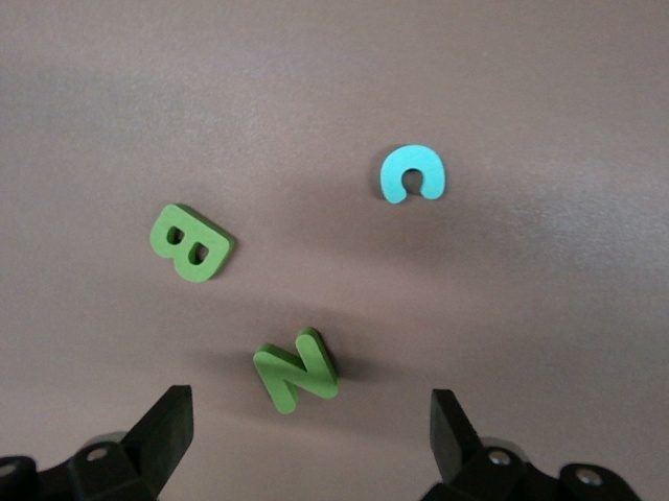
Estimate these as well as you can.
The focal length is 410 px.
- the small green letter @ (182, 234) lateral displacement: Left: 2.2 inches
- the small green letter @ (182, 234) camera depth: 6.7 inches
